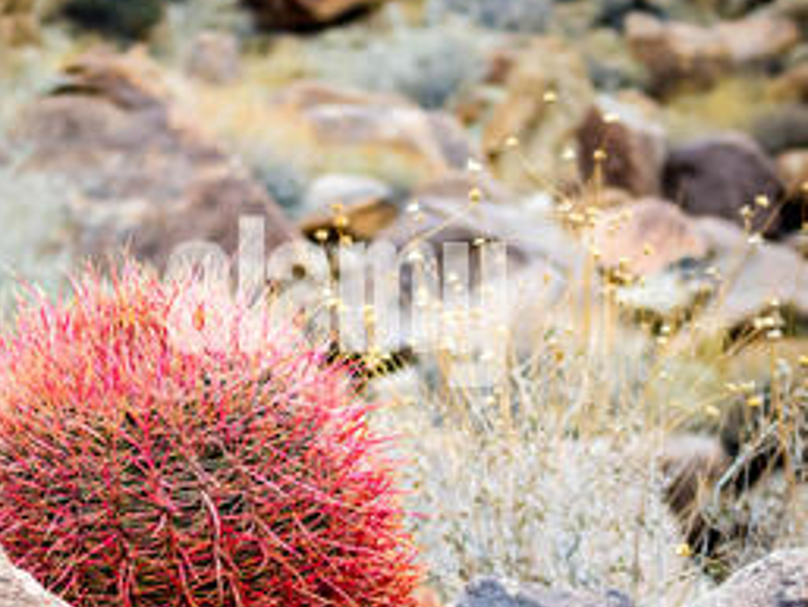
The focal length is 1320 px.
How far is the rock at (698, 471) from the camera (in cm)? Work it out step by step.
Endpoints: (688, 433), (688, 520)
Physical span ≈ 35.8 cm
Apparent span = 520 − 433 = 87 px
Distance from the camera = focal length × physical span / apparent span = 1320 × 35.8 / 87 = 543.2 cm
